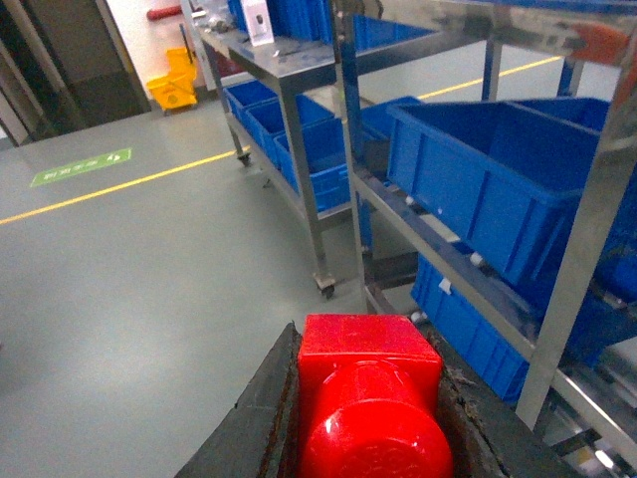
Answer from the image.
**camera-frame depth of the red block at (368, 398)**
Roughly 7.3 cm from the viewpoint.

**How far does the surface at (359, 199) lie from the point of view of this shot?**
109.1 cm from the camera.

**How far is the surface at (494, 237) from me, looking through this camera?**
That's 67.7 cm.

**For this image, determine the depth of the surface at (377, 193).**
94.7 cm, roughly.

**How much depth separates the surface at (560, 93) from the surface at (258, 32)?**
About 40.2 cm further away.

